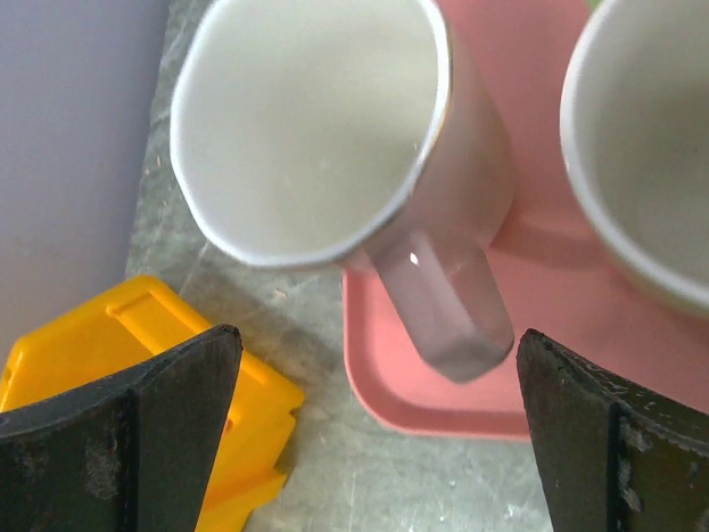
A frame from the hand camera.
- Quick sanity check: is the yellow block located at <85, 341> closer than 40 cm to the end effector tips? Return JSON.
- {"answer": true}
